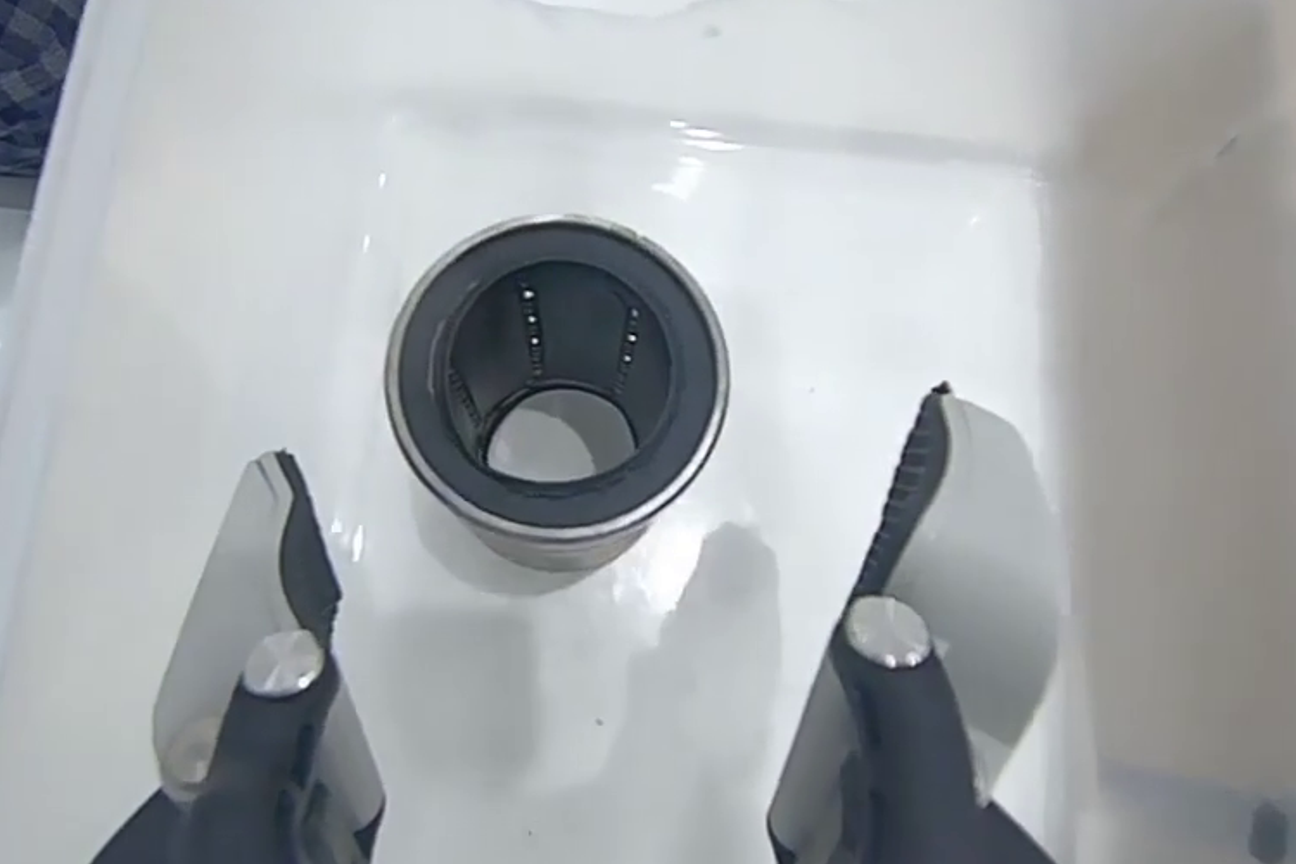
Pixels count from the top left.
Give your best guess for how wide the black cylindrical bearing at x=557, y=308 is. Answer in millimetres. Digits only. 50
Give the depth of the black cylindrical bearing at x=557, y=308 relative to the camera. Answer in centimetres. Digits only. 13.8
